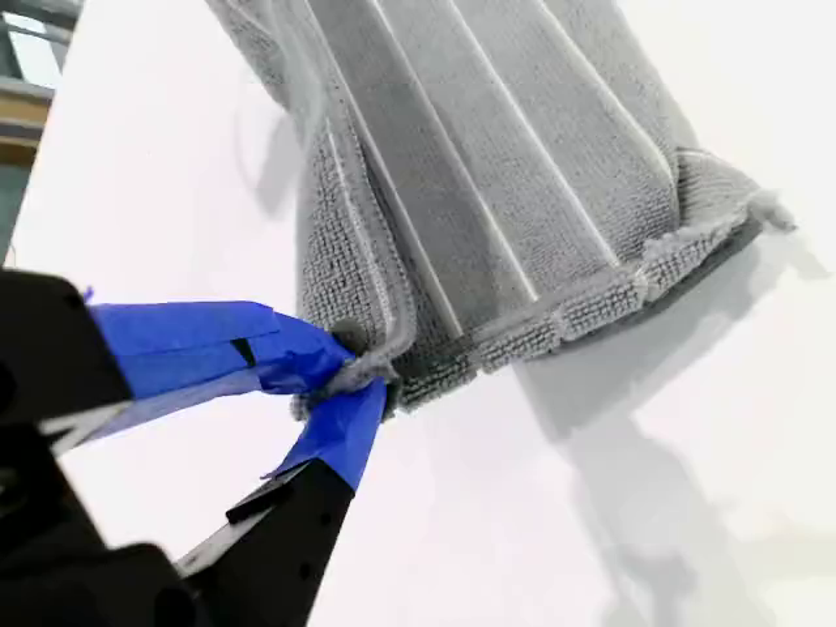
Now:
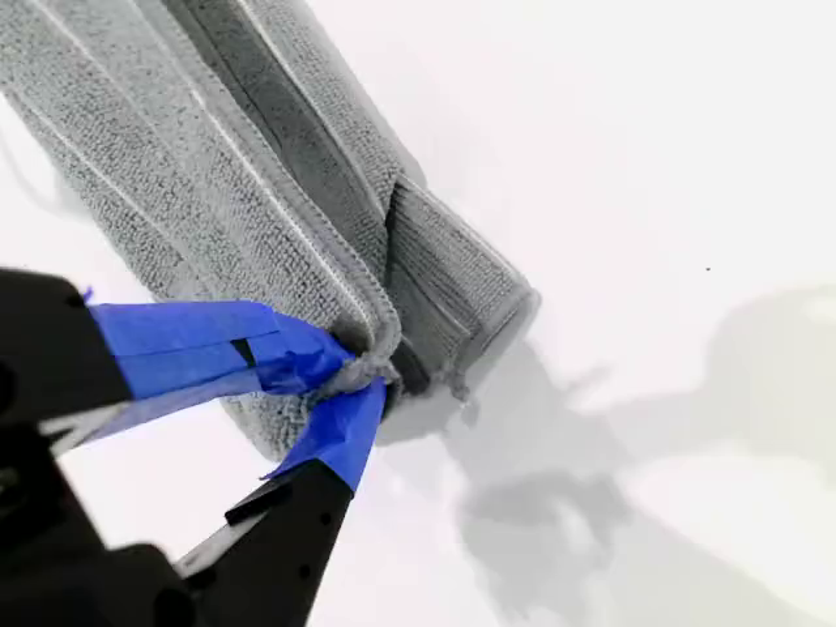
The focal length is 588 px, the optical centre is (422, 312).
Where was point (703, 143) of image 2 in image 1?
out of view
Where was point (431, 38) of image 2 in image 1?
[679, 22]
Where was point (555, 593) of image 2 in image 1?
[681, 583]
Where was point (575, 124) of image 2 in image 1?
[811, 111]
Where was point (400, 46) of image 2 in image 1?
[646, 27]
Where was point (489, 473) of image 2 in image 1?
[638, 447]
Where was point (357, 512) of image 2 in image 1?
[493, 462]
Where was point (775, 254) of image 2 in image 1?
out of view
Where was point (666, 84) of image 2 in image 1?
out of view
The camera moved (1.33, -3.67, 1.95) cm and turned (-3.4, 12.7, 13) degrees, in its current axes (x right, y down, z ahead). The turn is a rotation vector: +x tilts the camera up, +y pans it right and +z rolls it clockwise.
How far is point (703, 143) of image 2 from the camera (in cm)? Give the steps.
Same point in image 1: out of view, so can't triangulate
Depth by eye ≈ 15.6 cm
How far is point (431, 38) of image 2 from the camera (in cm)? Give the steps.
Same point in image 1: (679, 22)
Lens distortion: small
Corrected for the turn = (679, 22) rotated by (3.4, -12.7, -13) degrees = (470, -40)
Parallax in y = -40 − 38 = -78 px
Pixels from centre = -40 − 312 = -352 px
Depth = (focal length × move down − pixels from centre × move ahead) / parallax = (588 × (-3.67) − (-352) × 1.95) / (-78) = (-2157.96 − (-686.4)) / (-78) = -1471.56 / (-78) = 18.9 cm
